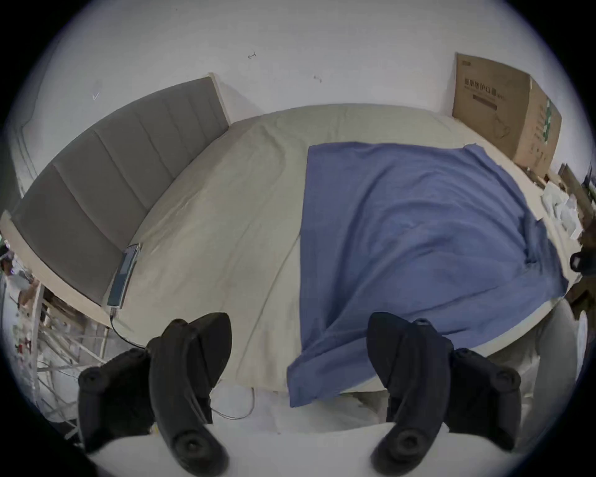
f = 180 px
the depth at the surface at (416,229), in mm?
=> 219 millimetres.
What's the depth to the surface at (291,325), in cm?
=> 18.2 centimetres.
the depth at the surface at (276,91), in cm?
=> 78.5 centimetres.
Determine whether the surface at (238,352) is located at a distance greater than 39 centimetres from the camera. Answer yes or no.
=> No.
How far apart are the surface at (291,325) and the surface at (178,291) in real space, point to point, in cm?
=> 18.5 centimetres.
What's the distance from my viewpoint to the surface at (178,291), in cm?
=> 22.7 centimetres.
